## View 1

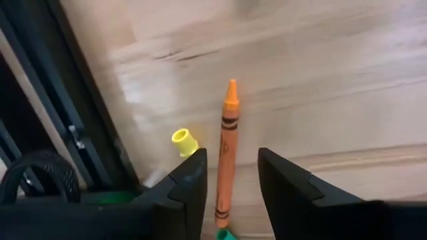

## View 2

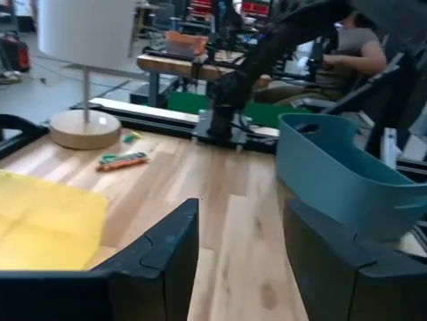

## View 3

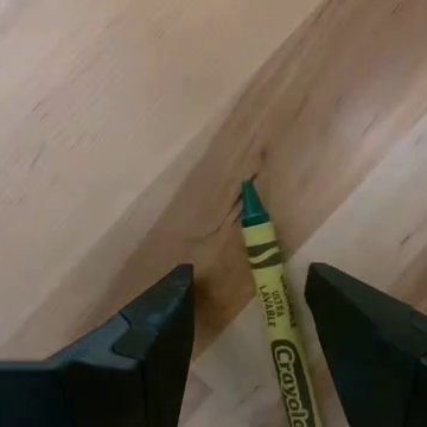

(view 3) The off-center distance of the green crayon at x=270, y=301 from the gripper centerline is 0.2cm to the right.
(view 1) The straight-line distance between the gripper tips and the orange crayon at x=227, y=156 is 0.4cm.
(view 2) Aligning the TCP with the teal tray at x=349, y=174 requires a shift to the right.
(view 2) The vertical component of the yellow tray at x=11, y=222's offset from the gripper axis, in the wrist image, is 14.8cm down.
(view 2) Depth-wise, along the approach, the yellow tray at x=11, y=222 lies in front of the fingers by 23.2cm.
